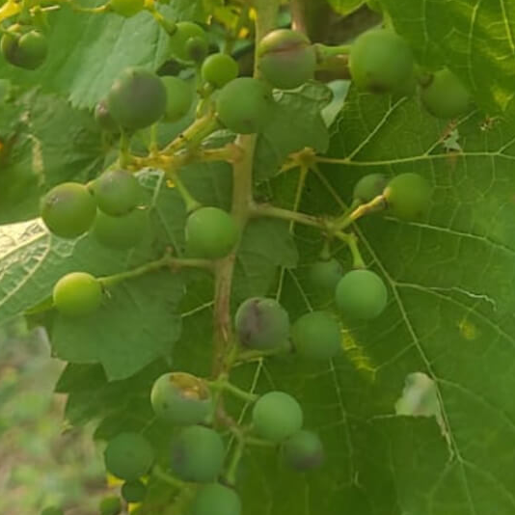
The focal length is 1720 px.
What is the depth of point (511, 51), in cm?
29.3
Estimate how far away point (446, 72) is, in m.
0.296
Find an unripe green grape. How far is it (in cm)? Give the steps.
Position in the image: (381, 63)
Endpoints: (357, 38), (411, 94)
Apparent size = sqrt((411 - 357)^2 + (94 - 38)^2) = 78 px
True size ≈ 1.3 cm
Distance = focal length * true size / apparent size = 1720 * 1.3 / 78 = 28.7 cm
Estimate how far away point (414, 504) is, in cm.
33.3
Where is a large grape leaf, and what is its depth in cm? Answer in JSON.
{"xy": [472, 342], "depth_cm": 32.7}
